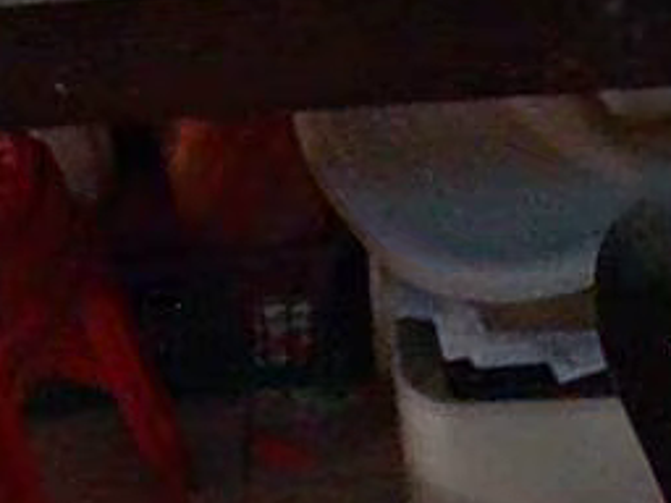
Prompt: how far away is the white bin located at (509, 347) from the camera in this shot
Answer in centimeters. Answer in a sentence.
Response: I'd say 91.6 cm.

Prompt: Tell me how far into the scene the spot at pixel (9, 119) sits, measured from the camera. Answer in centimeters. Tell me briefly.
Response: Maybe 42.5 cm.

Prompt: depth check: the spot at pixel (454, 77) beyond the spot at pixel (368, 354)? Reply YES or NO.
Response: NO

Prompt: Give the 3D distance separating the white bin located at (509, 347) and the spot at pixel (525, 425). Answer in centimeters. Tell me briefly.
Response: Best guess: 7.3 cm.

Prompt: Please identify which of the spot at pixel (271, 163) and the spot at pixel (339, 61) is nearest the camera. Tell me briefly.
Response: The spot at pixel (339, 61).

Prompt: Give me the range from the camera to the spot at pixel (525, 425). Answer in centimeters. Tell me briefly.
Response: 93.6 cm or so.

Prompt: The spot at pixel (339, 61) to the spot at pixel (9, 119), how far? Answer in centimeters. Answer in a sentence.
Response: The distance is about 13.7 cm.

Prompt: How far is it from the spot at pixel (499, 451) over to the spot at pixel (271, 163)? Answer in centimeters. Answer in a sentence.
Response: The distance is about 32.9 cm.

